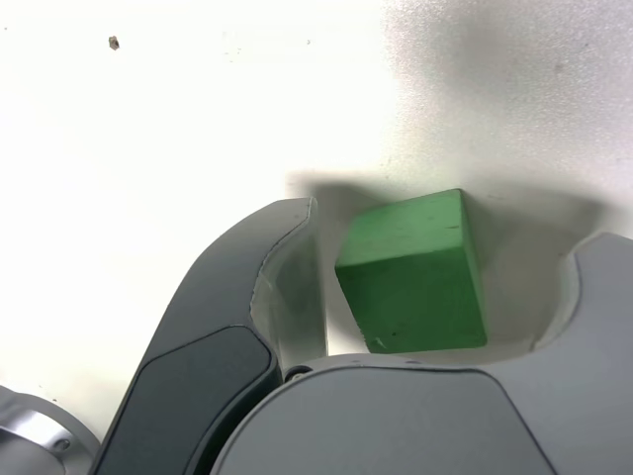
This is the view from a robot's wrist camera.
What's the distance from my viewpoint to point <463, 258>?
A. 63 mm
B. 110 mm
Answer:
B
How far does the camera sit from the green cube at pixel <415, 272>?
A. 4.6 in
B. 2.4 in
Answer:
A
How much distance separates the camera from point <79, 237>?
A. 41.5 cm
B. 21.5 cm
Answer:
B
